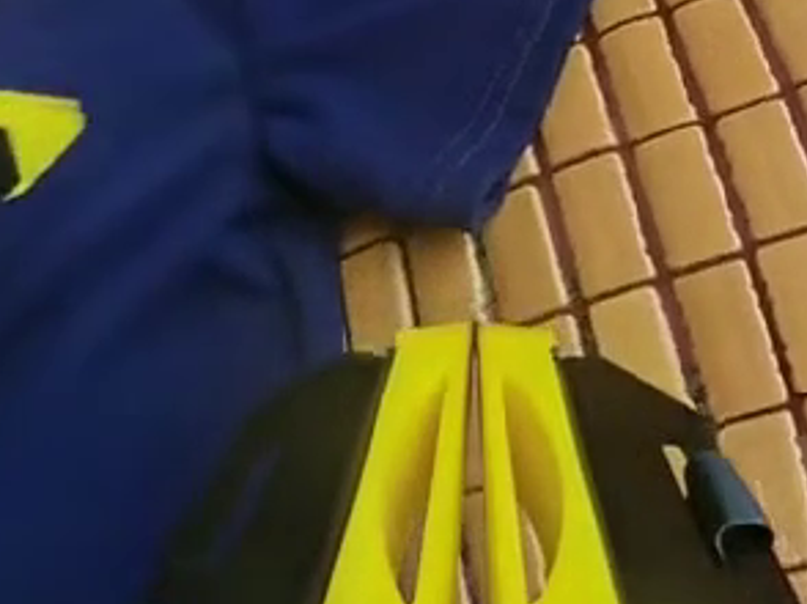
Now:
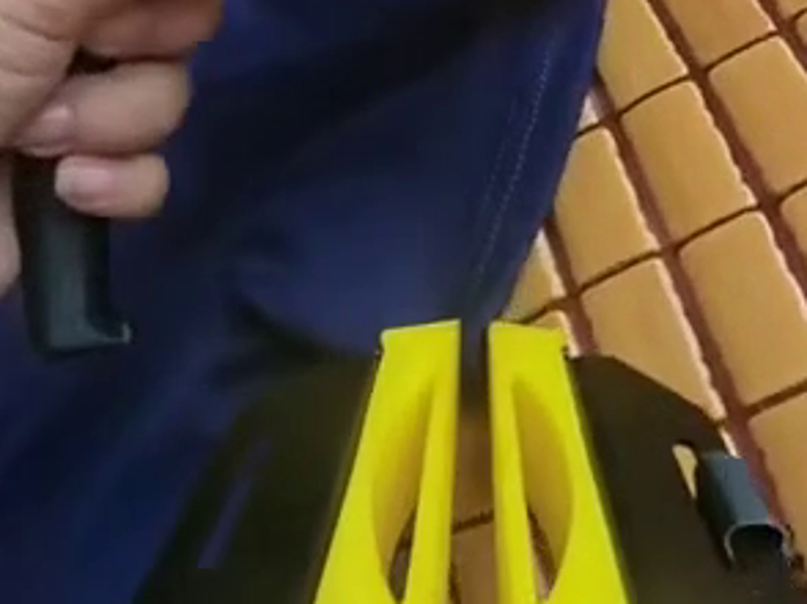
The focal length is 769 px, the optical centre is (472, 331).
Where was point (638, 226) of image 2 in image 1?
[603, 124]
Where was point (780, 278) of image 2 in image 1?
[709, 180]
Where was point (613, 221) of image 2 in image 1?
[584, 117]
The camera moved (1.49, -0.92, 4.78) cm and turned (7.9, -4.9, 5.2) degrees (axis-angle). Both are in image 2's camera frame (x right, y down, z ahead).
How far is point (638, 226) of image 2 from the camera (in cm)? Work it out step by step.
Match in image 1: (603, 124)
Lens distortion: small
With the camera's turn undone = (603, 124) rotated by (-7.9, 4.9, -5.2) degrees = (653, 218)
Parallax in x = 653 - 638 = 15 px
Pixels from centre = 653 - 472 = 181 px
Depth = (focal length * move right - pixels from centre * move ahead) / parallax = (769 * 1.49 - 181 * 4.78) / 15 = (1145.81 - 865.18) / 15 = 280.63 / 15 = 18.7 cm
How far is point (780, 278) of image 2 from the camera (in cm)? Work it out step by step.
Match in image 1: (709, 180)
Lens distortion: too large to triangulate
Estimated depth: about 16.0 cm
